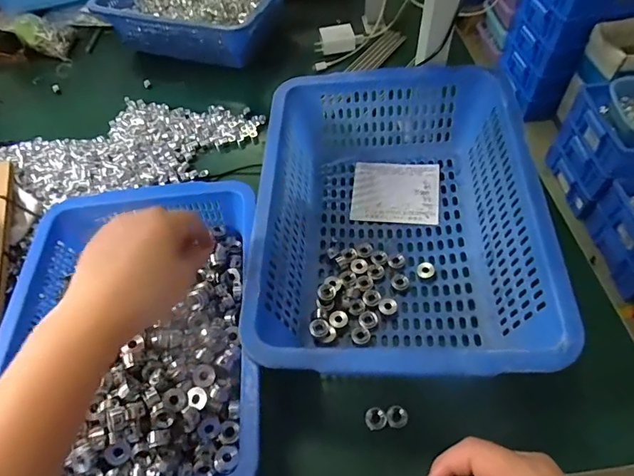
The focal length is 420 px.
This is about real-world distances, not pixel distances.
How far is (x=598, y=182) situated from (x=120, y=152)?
4.850ft

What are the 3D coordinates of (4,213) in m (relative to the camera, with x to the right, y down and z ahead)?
(-0.382, -0.030, 0.520)

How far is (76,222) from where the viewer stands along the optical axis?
1.522 ft

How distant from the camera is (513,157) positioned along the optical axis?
1.430 feet

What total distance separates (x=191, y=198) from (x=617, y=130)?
4.796 ft

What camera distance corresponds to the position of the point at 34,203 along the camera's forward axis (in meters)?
0.543

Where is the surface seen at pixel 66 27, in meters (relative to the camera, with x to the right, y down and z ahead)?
(-0.485, -0.408, 0.823)

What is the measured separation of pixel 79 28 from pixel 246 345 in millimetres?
810

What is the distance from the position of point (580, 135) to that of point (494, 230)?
1.334 m

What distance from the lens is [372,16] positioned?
0.811m

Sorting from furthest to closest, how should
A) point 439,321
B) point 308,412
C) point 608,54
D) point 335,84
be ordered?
point 608,54
point 335,84
point 439,321
point 308,412

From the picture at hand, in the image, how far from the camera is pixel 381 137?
0.567 metres

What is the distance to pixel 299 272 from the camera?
47.2cm

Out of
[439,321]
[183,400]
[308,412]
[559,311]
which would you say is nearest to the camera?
[559,311]

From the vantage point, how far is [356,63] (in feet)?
2.394

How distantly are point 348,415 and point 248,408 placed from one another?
0.117 metres

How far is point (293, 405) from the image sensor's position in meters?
0.414

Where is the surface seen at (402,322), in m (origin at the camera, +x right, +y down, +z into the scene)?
(0.092, 0.092, 0.461)

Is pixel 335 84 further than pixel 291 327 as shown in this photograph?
Yes

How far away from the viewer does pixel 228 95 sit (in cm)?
73.2

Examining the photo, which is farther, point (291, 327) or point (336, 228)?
point (336, 228)

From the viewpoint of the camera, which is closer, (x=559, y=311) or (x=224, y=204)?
(x=559, y=311)

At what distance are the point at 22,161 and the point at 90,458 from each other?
1.509 feet
